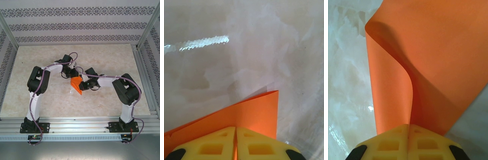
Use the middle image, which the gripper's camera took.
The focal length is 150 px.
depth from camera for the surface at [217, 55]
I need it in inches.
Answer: around 2.9 inches
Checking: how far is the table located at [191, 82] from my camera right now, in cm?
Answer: around 6.8 centimeters
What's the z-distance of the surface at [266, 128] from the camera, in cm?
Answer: around 11.2 centimeters
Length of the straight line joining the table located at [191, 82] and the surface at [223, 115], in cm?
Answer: around 2.9 centimeters
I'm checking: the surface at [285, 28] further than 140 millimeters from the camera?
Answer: no
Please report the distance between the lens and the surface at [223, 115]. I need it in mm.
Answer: around 84 millimeters
